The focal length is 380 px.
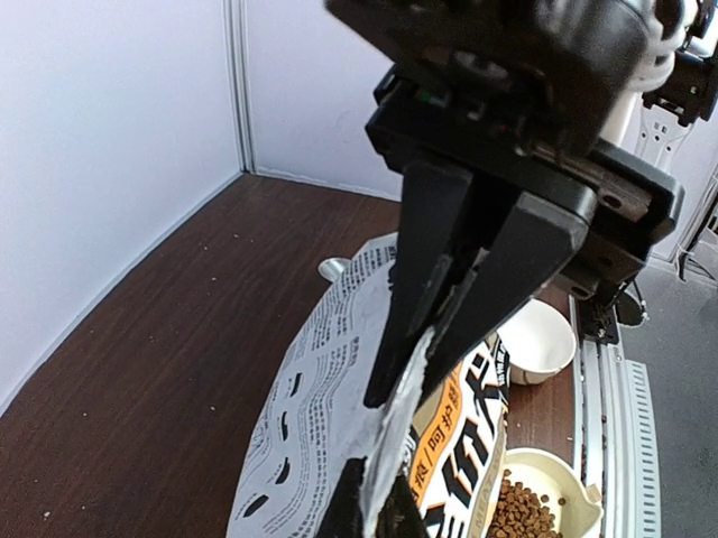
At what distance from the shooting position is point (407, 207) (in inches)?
4.11

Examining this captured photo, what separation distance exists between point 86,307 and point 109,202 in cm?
17.5

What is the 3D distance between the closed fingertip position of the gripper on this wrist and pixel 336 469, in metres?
0.06

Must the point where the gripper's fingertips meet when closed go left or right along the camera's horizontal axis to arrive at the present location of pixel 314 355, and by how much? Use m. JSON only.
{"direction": "left", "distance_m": 0.033}

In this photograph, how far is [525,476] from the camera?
32.1 cm

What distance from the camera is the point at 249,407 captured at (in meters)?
0.40

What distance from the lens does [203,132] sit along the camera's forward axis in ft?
2.26

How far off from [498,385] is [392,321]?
143mm

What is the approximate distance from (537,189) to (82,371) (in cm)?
55.8

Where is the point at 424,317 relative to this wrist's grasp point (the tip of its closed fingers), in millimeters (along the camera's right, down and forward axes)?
(15, -42, 15)

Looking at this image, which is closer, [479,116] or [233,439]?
[479,116]

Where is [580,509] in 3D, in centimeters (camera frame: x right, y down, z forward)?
(19.9, 21.5, 27.2)

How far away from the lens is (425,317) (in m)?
0.11

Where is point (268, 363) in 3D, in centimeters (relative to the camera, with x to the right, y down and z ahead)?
(-12.3, 10.2, 44.7)

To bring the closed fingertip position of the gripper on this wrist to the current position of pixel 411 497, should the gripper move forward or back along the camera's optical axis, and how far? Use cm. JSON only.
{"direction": "back", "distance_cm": 2.1}

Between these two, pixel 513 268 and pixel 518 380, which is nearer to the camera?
pixel 513 268

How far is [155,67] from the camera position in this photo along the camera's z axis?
0.51m

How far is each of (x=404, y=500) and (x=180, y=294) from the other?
0.54 metres

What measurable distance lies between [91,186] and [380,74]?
0.55 m

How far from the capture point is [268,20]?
0.63 meters

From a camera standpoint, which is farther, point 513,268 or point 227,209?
point 227,209

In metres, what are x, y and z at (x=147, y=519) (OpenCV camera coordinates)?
(-0.224, 0.243, 0.286)

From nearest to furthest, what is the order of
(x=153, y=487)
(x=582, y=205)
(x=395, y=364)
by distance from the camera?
(x=582, y=205), (x=395, y=364), (x=153, y=487)

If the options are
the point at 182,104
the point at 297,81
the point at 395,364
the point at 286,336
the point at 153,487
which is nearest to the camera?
the point at 395,364

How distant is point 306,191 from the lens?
0.76m

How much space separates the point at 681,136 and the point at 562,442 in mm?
375

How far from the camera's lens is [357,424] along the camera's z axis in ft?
0.49
